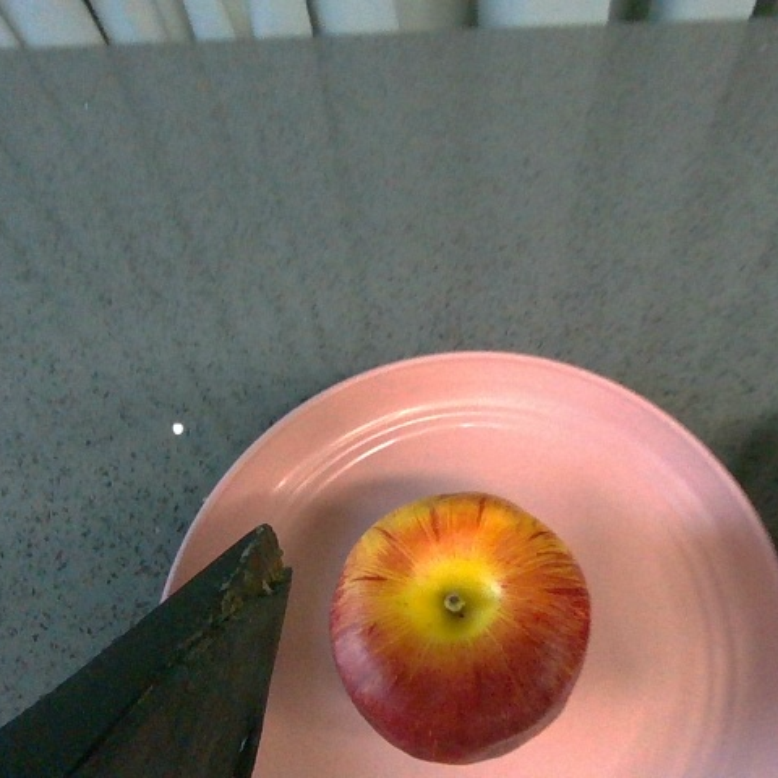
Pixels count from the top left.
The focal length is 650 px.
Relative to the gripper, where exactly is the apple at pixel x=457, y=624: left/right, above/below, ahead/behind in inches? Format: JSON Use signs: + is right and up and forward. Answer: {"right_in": -0.6, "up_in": -2.3, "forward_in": 1.3}
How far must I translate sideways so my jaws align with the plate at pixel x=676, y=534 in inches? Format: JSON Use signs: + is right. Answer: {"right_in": 2.5}
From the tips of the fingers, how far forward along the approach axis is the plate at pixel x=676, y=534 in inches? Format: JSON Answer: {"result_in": 4.0}
